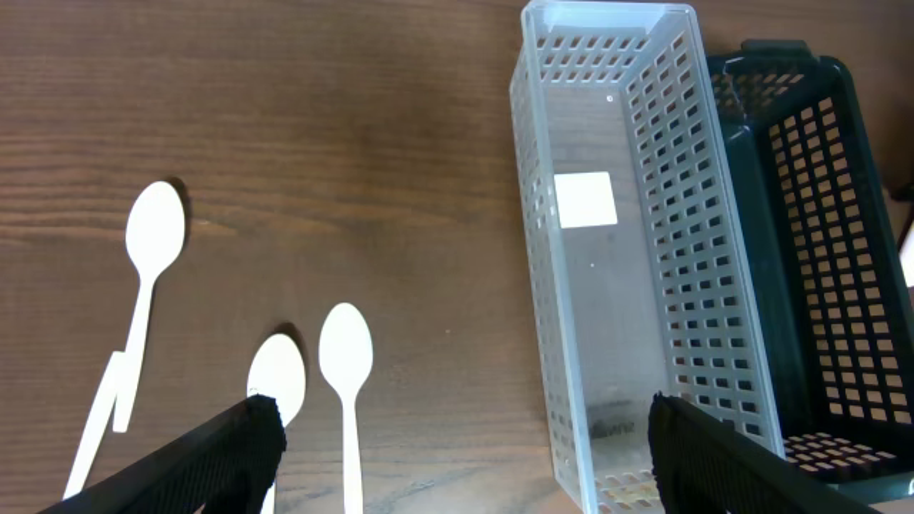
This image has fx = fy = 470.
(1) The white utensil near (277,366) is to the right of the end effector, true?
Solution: no
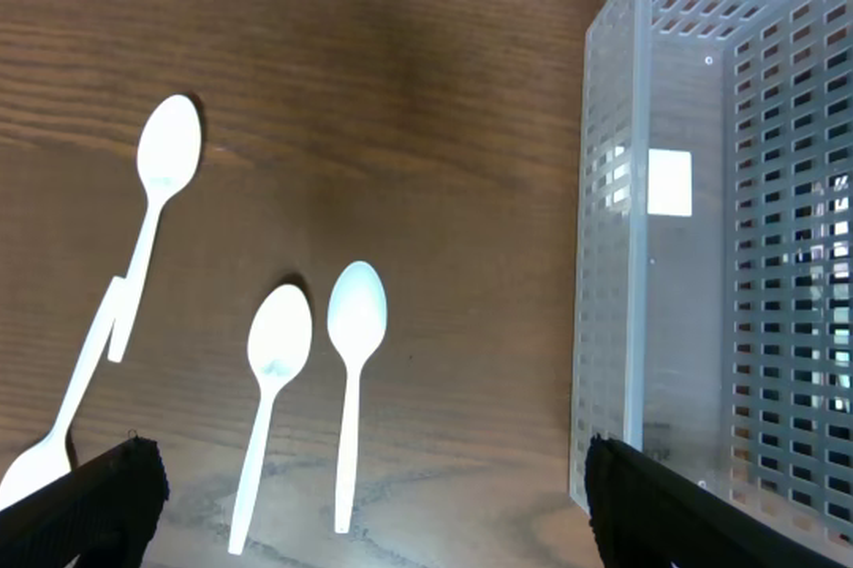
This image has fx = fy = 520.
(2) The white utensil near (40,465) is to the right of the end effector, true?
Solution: no
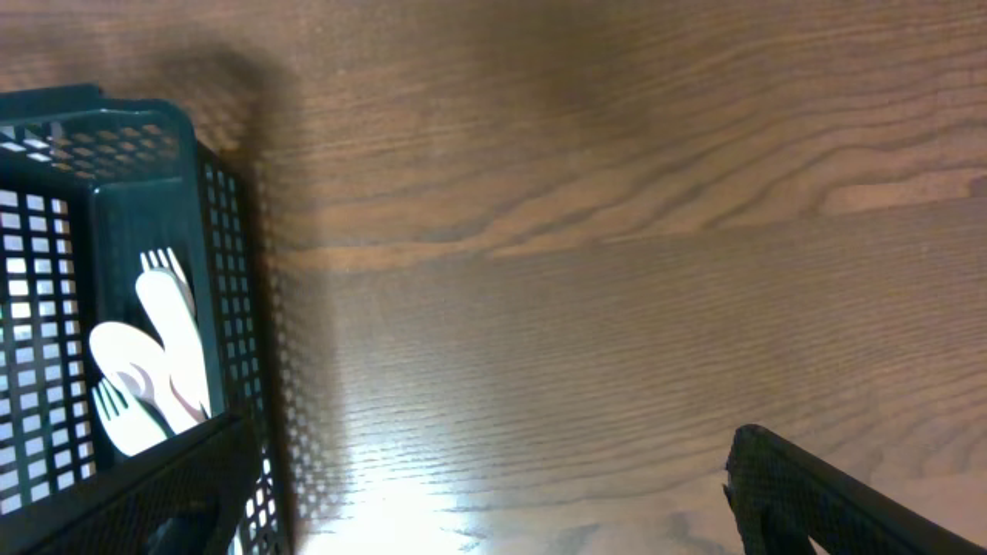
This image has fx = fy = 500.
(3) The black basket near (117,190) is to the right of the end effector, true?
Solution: no
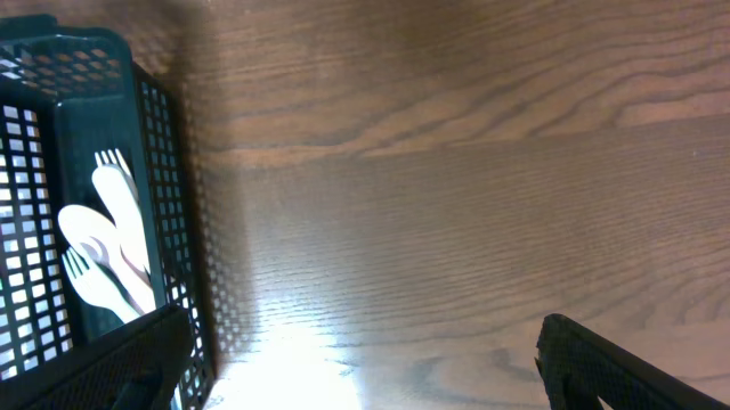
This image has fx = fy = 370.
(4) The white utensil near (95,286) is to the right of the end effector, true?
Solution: no
